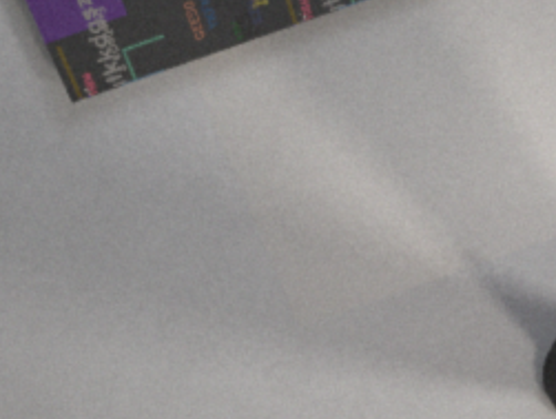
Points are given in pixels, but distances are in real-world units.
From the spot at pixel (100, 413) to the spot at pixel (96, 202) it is 0.149m.
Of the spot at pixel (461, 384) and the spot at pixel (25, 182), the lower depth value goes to the spot at pixel (25, 182).
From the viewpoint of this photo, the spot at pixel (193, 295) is 0.439m away.
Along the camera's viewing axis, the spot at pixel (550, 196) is 0.429m out.
